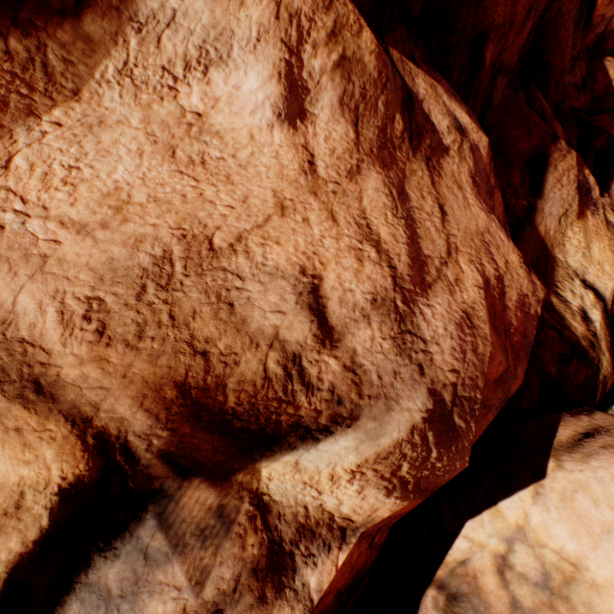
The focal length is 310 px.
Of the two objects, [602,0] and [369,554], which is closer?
[369,554]

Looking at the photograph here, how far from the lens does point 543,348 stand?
4.88 m

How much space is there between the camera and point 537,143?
18.2 feet

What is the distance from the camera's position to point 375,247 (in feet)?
7.69

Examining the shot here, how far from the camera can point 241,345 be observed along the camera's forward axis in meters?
1.72

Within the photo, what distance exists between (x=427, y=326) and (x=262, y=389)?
125 cm

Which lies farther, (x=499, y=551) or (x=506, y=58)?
(x=506, y=58)

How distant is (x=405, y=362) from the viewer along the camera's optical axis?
2.05 m

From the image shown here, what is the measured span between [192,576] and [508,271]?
360cm

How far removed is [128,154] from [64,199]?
531mm

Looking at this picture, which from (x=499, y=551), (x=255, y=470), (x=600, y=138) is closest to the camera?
(x=255, y=470)

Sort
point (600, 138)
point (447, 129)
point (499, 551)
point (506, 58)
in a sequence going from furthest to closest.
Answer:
point (600, 138), point (506, 58), point (447, 129), point (499, 551)

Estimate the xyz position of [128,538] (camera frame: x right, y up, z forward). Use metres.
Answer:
(-1.03, -1.34, 1.77)

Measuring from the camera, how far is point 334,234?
224 centimetres

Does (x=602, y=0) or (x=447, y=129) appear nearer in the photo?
(x=447, y=129)

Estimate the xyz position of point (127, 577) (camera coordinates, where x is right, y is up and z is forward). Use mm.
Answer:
(-1043, -1566, 1780)

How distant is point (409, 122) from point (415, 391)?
8.79 ft

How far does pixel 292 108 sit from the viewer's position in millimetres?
2469

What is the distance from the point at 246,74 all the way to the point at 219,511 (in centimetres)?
318

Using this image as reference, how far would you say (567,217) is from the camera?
5844 millimetres

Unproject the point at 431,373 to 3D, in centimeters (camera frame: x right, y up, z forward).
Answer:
(85, -46, 210)

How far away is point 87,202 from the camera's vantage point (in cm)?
175

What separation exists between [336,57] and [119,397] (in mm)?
3032
